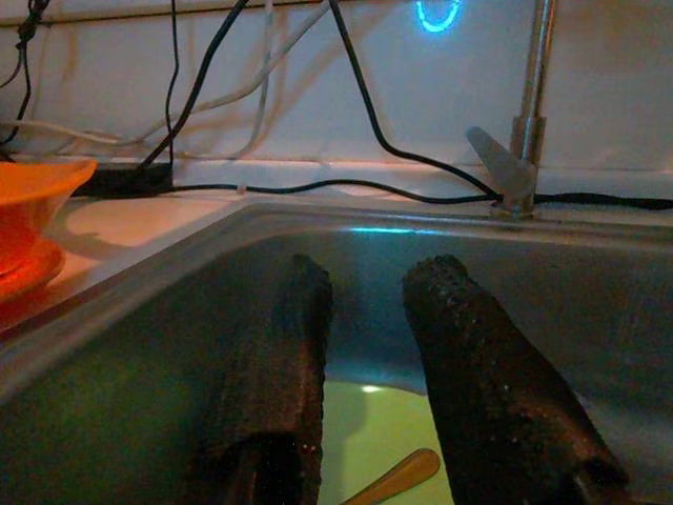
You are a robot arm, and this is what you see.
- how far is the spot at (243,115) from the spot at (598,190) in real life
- ~0.39 meters
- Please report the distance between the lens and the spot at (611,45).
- ~0.38 meters
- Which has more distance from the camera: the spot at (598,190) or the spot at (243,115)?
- the spot at (243,115)
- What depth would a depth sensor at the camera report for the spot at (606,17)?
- ~0.37 meters
